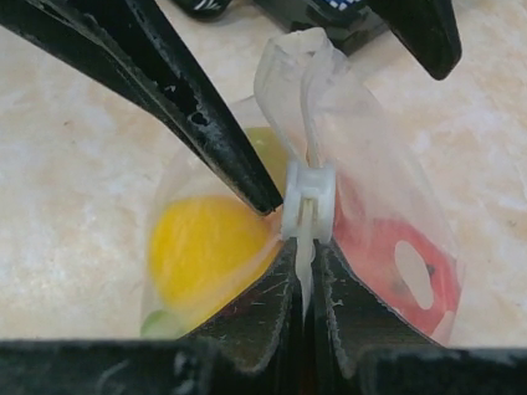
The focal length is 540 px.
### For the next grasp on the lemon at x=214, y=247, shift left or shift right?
Left.

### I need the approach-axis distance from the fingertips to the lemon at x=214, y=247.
2 inches.

